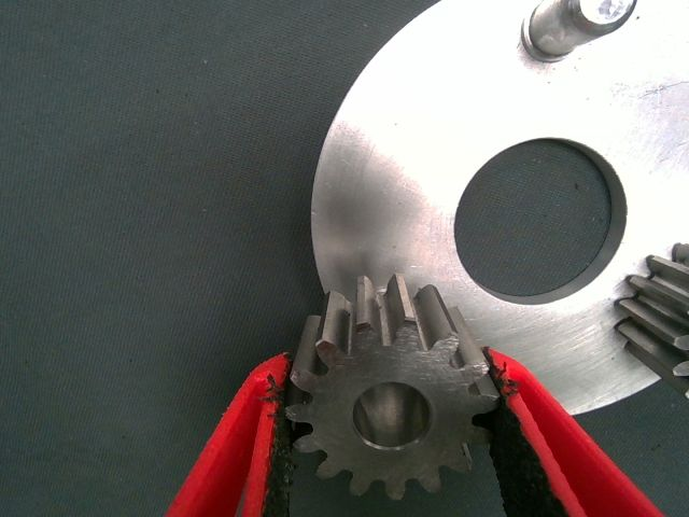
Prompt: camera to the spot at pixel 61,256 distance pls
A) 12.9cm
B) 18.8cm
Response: A

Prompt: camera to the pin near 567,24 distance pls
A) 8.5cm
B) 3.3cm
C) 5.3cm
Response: A

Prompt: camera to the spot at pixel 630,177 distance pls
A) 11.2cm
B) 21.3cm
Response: A

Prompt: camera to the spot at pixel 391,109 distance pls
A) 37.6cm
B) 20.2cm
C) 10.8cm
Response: C

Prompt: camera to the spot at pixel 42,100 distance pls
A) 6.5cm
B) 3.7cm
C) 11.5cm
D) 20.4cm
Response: C

